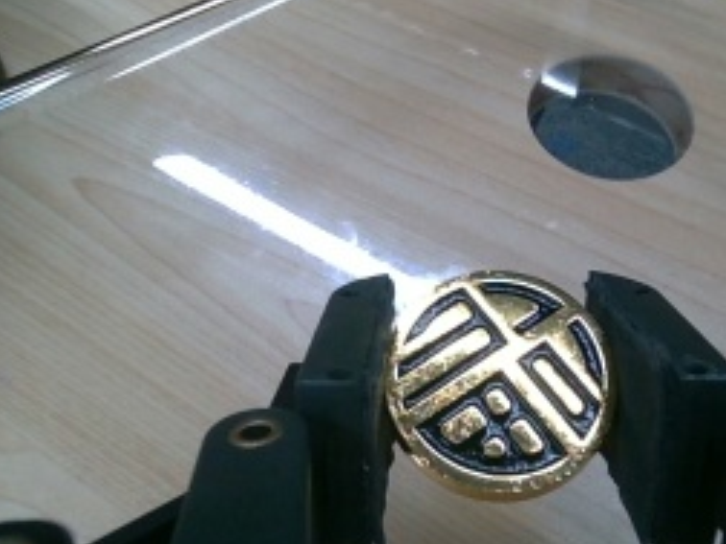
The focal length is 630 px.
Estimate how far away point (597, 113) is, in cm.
19.6
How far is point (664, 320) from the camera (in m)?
0.083
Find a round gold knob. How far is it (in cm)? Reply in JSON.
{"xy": [499, 390], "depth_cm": 8.3}
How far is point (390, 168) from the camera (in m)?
0.182
